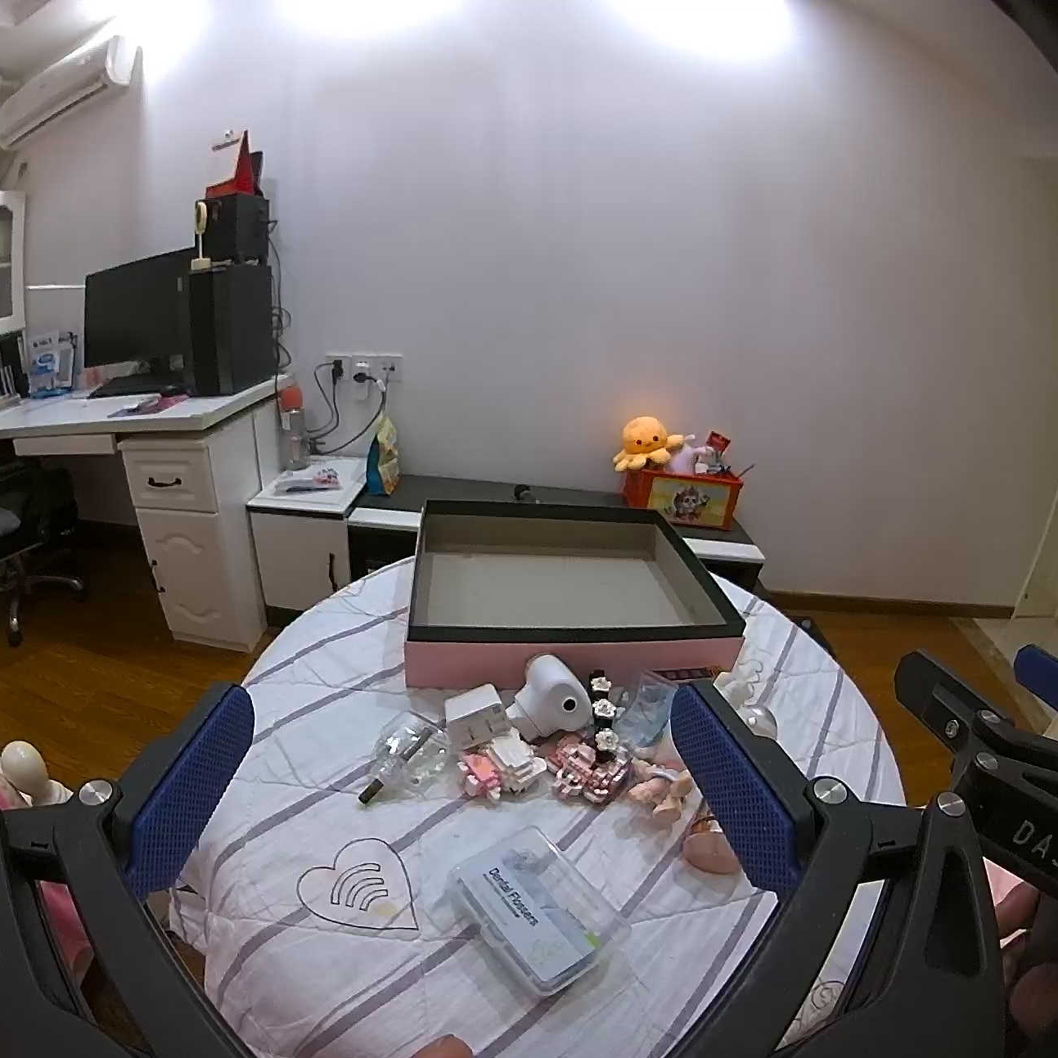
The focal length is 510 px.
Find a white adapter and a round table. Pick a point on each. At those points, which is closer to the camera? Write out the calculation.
White adapter: at (474, 713), depth ≈ 31.5 cm
Round table: at (339, 819), depth ≈ 27.1 cm
Compare the depths: 27.1 < 31.5
Answer: round table
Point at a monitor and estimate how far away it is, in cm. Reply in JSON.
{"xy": [143, 320], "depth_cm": 133.1}
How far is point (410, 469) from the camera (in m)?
1.656
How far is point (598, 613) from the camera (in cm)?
47.6
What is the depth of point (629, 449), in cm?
139.7
